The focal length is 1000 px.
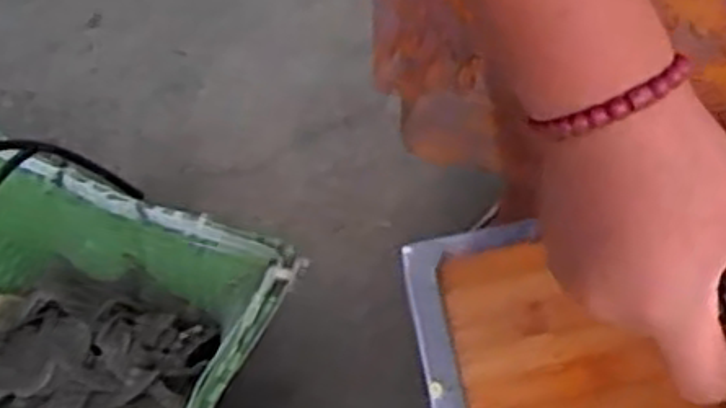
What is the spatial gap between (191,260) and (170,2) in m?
0.45

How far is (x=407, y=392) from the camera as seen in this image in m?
1.09

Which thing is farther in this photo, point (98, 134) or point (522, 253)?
point (98, 134)

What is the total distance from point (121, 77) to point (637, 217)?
3.425 feet

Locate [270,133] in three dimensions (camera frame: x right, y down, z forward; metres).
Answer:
(-0.114, -0.089, 1.276)

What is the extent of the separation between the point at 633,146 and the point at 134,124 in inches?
38.64

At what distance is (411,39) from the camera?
0.83 meters

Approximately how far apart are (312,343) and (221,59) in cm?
40.6

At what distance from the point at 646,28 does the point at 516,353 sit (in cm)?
22.9

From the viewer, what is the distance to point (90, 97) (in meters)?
1.30

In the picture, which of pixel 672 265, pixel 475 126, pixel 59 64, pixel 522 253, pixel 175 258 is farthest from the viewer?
pixel 59 64

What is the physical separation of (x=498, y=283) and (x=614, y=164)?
202 mm

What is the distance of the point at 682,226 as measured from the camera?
0.35 m

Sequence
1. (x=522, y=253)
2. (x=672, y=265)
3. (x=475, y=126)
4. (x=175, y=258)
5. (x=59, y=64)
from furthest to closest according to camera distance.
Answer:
1. (x=59, y=64)
2. (x=175, y=258)
3. (x=475, y=126)
4. (x=522, y=253)
5. (x=672, y=265)

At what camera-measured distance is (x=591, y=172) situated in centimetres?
37.9

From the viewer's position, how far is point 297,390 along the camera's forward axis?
1117 mm

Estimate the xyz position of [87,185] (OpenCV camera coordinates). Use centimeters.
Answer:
(-27.7, -2.0, 106.3)

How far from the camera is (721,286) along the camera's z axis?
0.37m

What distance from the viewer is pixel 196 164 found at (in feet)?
4.12

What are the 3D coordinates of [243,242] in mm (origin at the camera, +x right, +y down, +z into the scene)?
(-108, 35, 953)

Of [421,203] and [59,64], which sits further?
[59,64]

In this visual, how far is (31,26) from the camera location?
1.39m

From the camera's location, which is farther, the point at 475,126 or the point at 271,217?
the point at 271,217
